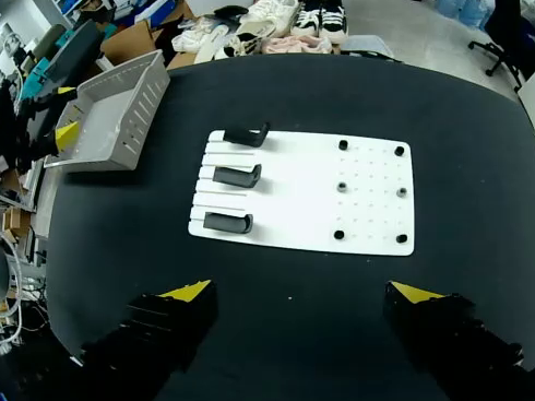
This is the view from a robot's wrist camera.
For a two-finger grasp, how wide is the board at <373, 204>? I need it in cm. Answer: I'd estimate 15.8 cm.
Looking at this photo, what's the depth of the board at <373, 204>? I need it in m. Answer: Its depth is about 0.282 m.
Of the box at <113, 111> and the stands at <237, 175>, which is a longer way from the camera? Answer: That would be the box.
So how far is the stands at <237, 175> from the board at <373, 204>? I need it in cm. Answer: approx 17.5 cm
